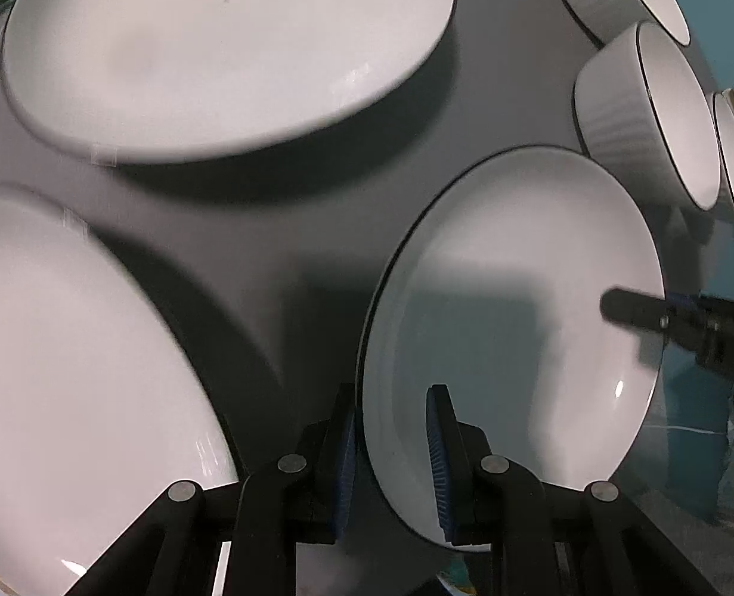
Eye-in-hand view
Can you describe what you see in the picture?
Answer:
White dishes with dark rims sit on a grey surface, with black gripper fingers at the edge of one of them and another dark gripper-like part reaching in from the right.
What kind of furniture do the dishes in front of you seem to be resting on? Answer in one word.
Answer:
Table
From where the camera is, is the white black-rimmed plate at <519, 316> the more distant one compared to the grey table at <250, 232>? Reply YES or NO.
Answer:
YES
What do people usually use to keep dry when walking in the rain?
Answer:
An umbrella
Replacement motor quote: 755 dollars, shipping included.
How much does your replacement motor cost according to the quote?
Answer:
755 dollars
